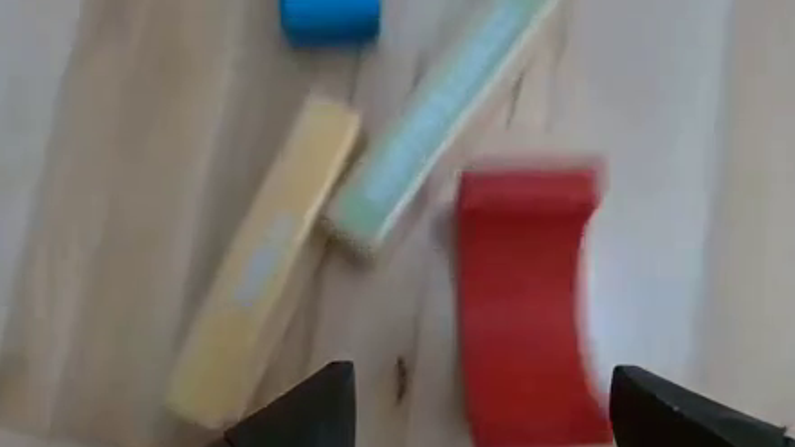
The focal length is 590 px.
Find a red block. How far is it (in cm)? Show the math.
Pixel: (525, 303)
Endpoints: (457, 309), (580, 304)
Span in the image = sqrt((580 - 457)^2 + (309 - 304)^2) = 123 px
Physical span ≈ 2.8 cm
Distance from the camera = focal length * physical span / span in the image = 590 * 2.8 / 123 = 13.4 cm
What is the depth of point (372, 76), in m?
0.160
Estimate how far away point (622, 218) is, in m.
0.156
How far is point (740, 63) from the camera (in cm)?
16.2
